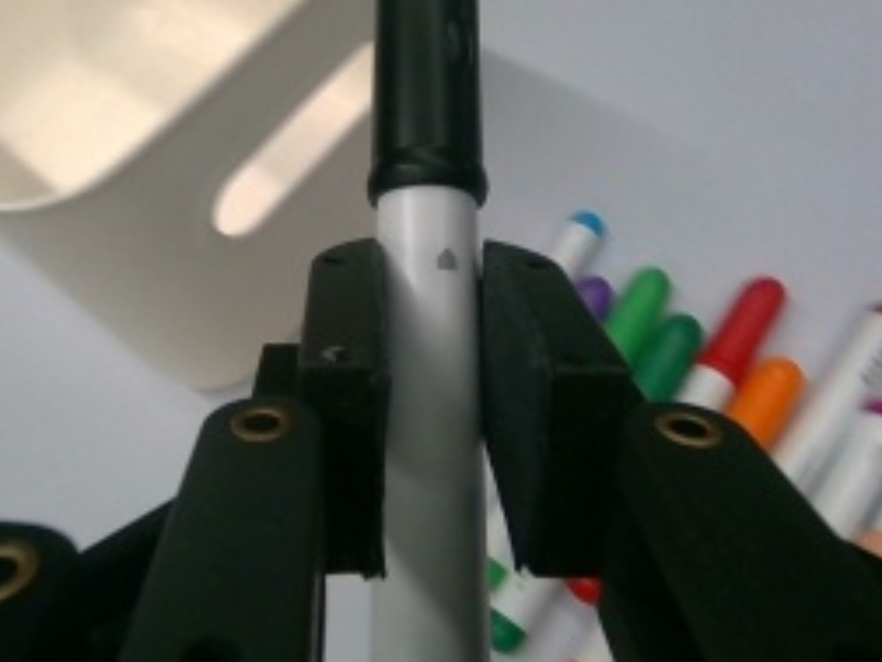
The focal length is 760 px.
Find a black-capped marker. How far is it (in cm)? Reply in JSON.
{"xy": [425, 155], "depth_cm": 9.9}
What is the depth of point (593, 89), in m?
0.36
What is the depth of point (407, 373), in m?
0.09
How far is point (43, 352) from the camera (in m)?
0.34
